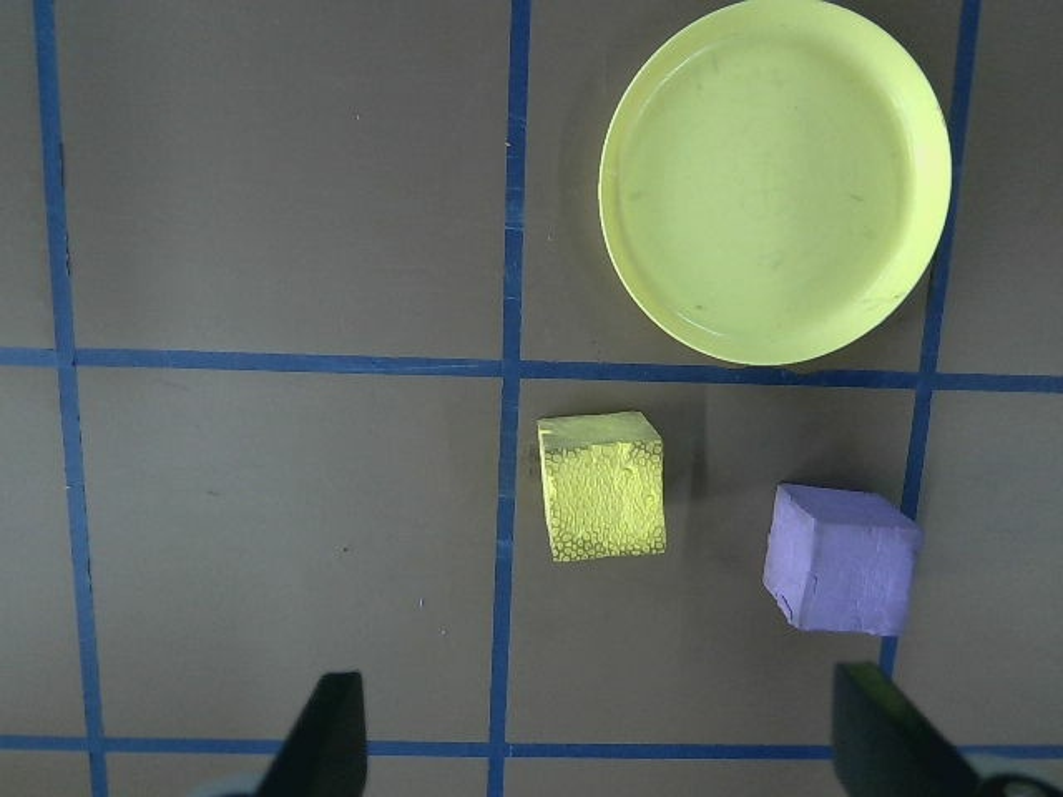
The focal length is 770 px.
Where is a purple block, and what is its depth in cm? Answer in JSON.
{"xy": [842, 548], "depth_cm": 39.8}
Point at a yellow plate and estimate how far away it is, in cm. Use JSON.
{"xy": [776, 170], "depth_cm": 41.4}
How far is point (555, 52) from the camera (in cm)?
40.0
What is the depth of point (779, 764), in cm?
48.9
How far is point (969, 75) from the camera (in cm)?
41.0
